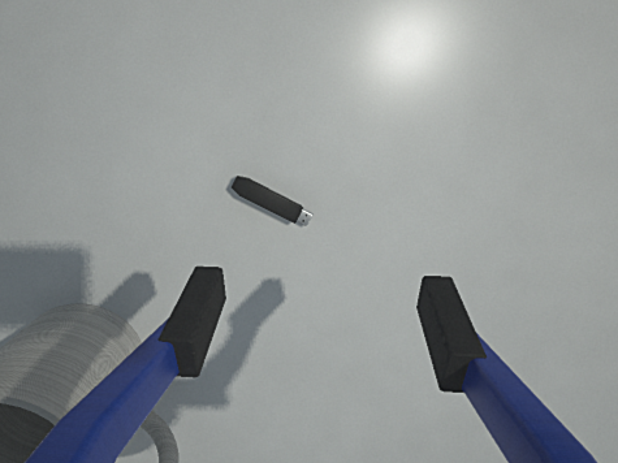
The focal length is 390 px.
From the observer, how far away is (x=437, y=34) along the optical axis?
211 millimetres

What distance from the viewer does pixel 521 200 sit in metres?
0.241

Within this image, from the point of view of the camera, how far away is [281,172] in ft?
0.708

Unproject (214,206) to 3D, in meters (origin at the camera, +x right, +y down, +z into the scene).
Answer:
(-0.053, -0.014, 0.215)

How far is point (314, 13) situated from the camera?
0.655 ft

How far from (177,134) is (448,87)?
0.150m

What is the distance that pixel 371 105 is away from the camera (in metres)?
0.215

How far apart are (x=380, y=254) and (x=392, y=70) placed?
0.104 metres

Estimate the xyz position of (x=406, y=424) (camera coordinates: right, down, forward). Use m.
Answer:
(0.065, 0.130, 0.266)

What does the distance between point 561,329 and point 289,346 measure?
0.183 meters

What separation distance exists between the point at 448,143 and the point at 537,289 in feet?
0.379

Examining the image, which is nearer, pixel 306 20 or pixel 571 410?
pixel 306 20

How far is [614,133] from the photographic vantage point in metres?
0.240

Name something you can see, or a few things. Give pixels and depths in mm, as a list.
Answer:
- mug [48, 386]: 152 mm
- plug [271, 200]: 210 mm

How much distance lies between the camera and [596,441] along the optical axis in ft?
0.963

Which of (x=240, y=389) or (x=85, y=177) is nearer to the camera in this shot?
(x=85, y=177)

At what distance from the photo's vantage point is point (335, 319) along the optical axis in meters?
0.241

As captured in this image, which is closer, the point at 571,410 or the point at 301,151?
the point at 301,151
